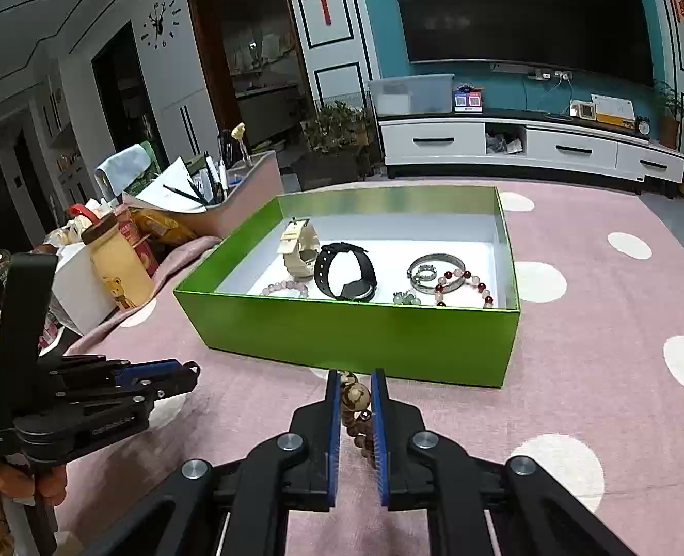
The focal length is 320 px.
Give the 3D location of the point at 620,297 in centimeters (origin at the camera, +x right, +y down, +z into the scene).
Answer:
(28.0, 1.4, 22.8)

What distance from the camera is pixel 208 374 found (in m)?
0.27

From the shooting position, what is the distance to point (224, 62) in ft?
7.23

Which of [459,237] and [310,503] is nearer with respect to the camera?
[310,503]

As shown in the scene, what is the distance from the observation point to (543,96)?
57.29 inches

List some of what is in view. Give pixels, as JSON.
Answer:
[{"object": "wooden bead bracelet", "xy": [355, 402]}]

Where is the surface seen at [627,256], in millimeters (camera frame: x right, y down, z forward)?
(347, -34, 271)

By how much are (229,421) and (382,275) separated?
0.21 metres

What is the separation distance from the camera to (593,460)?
12.9 centimetres

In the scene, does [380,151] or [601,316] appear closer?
[601,316]

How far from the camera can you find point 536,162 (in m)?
1.48

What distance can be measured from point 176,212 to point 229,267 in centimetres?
22.4

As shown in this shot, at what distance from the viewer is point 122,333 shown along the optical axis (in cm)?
35.4

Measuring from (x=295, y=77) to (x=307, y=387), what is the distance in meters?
4.20

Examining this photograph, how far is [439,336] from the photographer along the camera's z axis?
0.607 ft

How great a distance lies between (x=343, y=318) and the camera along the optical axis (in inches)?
7.97

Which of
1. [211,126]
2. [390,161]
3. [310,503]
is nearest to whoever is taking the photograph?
[310,503]

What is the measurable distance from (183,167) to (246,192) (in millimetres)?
166
